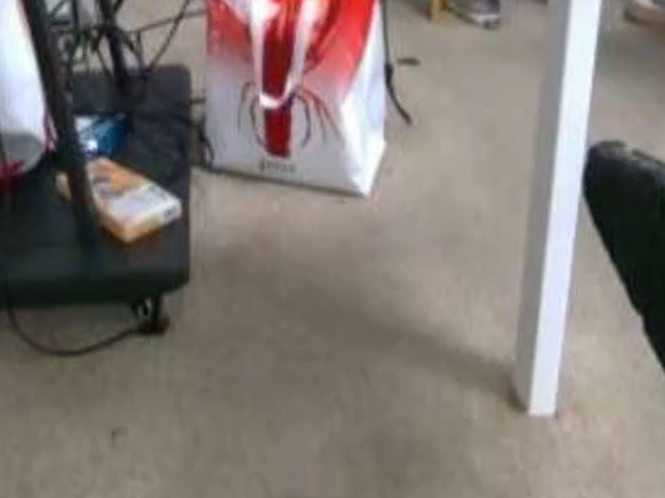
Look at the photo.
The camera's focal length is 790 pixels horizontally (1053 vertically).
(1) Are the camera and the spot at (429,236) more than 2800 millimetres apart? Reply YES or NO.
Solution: NO
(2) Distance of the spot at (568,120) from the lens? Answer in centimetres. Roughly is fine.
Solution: Somewhere near 80 centimetres.
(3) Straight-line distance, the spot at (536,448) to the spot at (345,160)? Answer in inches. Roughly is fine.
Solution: Around 21 inches, point to point.
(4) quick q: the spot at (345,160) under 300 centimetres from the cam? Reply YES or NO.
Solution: YES
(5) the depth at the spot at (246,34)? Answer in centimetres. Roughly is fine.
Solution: It's about 126 centimetres away.
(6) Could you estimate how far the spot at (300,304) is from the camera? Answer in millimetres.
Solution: It's 1080 millimetres away.
